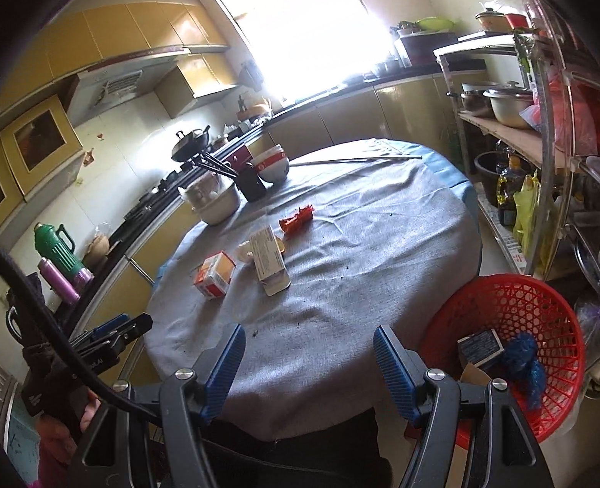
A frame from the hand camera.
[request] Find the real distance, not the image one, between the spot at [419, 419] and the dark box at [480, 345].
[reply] roughly 32.2 centimeters
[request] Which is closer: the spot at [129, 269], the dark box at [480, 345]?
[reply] the dark box at [480, 345]
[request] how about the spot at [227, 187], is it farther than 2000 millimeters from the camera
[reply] no
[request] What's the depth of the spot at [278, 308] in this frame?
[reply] roughly 32.6 centimeters
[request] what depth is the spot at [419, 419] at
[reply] roughly 5.6 centimeters
